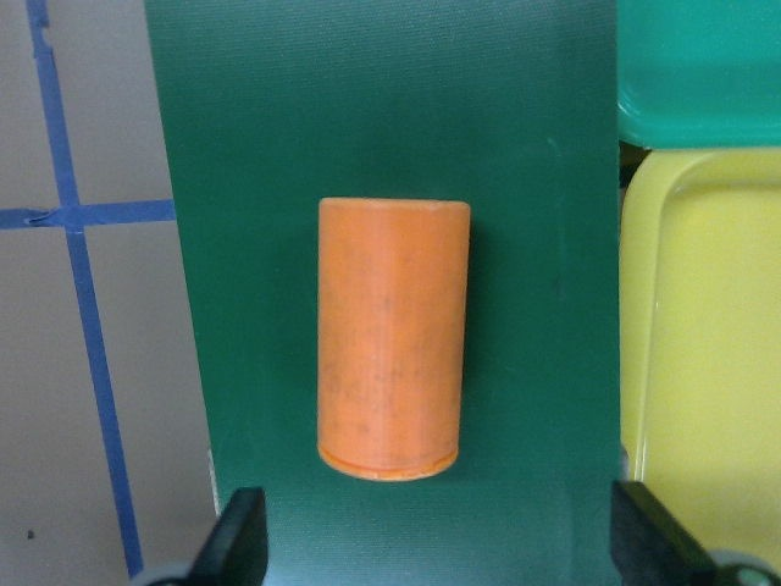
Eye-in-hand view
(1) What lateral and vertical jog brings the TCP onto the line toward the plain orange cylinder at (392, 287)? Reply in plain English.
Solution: You'd go 12 millimetres left and 59 millimetres up.
